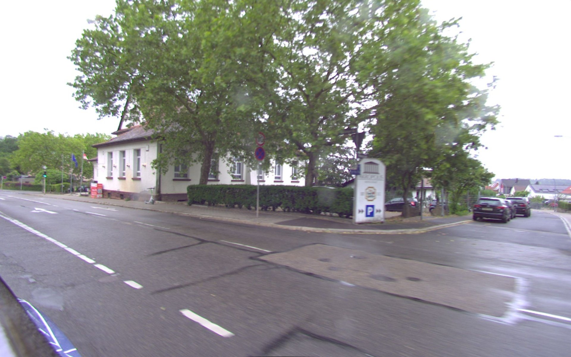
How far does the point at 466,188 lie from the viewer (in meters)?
22.4

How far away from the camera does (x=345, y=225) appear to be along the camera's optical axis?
1111cm

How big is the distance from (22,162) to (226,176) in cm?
4277

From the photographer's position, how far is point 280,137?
1198 cm

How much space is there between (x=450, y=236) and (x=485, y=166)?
4.81 meters

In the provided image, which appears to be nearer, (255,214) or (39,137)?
(255,214)

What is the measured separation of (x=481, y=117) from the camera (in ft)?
34.7

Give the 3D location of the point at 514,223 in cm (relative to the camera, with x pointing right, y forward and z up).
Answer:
(1353, 1718, -257)

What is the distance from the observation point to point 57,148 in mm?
51251

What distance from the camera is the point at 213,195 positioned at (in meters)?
17.4

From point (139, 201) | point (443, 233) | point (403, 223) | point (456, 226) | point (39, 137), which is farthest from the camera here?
point (39, 137)

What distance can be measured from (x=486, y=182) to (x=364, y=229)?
56.0 feet

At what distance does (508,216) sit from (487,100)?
1167 cm

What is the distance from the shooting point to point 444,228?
44.2ft

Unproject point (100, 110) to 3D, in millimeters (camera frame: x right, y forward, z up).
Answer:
(-10100, 16572, 3628)

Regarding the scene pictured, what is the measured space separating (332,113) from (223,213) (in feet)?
27.0

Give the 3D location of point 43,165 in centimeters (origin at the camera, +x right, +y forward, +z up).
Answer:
(-4227, 5271, 203)

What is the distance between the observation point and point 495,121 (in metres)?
8.39

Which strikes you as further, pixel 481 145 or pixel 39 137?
pixel 39 137

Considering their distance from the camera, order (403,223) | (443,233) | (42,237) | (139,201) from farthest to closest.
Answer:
1. (139,201)
2. (403,223)
3. (443,233)
4. (42,237)

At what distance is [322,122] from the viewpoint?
10776 mm

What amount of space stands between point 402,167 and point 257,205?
704cm
